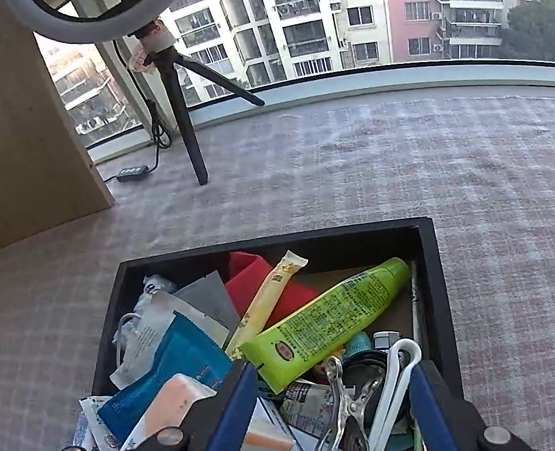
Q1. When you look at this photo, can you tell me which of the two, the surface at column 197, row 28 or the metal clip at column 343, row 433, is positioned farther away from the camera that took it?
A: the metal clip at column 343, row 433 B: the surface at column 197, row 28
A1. B

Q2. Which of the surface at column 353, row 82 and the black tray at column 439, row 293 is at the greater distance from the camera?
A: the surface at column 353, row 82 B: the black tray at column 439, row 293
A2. A

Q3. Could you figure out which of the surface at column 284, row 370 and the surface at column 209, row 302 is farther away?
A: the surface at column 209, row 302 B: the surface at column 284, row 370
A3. A

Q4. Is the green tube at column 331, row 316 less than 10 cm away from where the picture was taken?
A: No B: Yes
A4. A

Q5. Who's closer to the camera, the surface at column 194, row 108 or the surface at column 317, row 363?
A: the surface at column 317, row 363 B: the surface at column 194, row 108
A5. A

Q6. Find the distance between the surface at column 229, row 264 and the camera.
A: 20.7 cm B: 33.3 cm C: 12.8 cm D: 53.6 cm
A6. B

